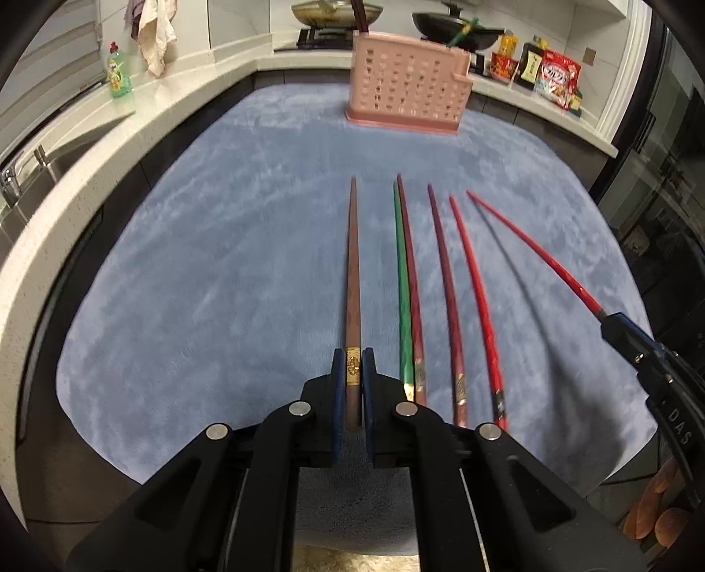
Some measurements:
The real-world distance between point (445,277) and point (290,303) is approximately 4.7 inches.
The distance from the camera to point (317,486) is 4.8 inches.
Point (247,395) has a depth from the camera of 5.8 inches.
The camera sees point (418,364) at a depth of 6.4 inches.
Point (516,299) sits 8.1 inches from the camera.
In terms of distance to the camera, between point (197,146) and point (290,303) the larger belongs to point (197,146).
